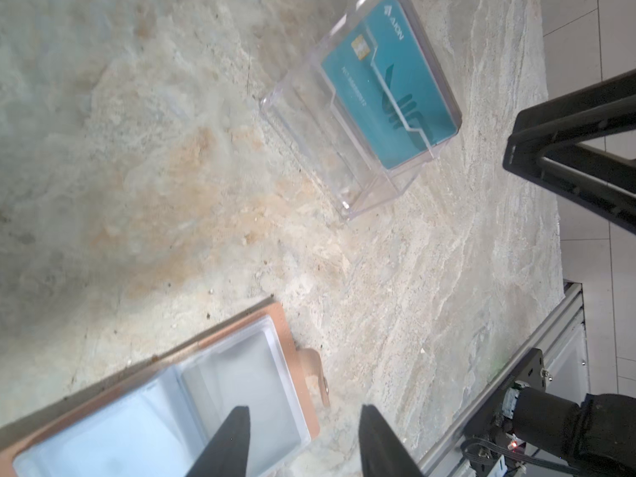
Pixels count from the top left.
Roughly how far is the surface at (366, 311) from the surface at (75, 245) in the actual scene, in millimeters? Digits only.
208
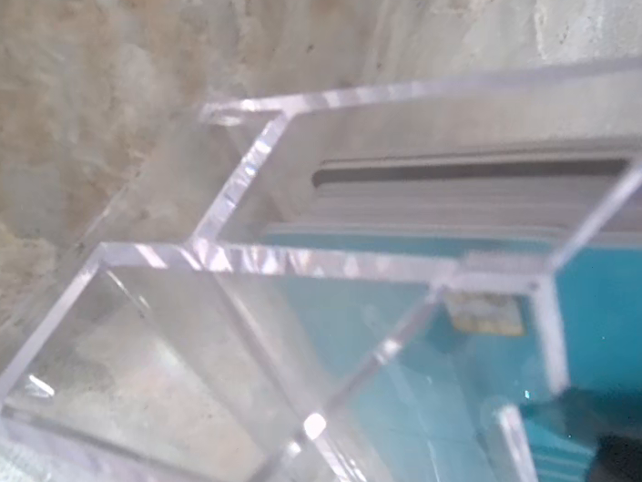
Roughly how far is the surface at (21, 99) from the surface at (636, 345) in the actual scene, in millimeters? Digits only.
87
